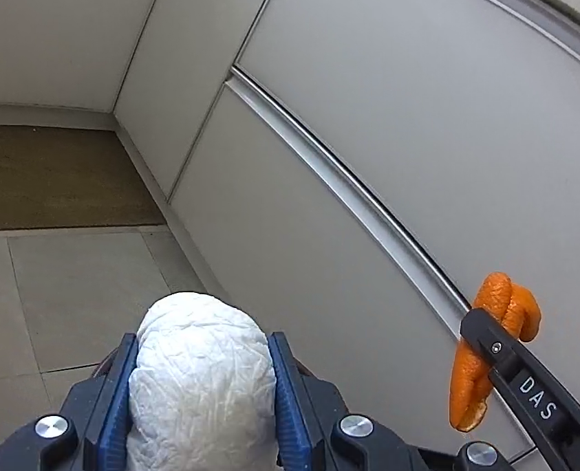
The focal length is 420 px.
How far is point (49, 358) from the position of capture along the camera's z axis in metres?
0.553

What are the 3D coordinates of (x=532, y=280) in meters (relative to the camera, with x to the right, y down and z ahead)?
(0.263, 0.045, 0.400)

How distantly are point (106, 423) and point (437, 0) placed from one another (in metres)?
0.545

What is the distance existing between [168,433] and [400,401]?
0.488 meters

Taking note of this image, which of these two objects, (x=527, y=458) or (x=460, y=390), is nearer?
(x=460, y=390)

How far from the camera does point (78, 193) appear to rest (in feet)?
2.824

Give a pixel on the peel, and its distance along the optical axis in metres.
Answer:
(470, 392), 0.195 metres

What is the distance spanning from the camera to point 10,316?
560 mm

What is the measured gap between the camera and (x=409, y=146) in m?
0.496

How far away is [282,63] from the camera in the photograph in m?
0.627

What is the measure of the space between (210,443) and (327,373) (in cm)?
53.3

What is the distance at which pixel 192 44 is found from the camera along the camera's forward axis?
2.572ft

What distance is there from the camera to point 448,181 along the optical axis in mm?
465

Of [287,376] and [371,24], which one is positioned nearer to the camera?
[287,376]

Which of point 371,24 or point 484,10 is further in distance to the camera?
point 371,24

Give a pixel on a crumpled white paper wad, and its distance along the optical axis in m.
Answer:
(203, 435), 0.083 m

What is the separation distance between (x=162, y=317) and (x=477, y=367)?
16.6 centimetres

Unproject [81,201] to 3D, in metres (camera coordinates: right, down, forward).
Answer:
(-0.453, -0.078, 0.848)

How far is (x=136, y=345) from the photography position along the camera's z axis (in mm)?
103
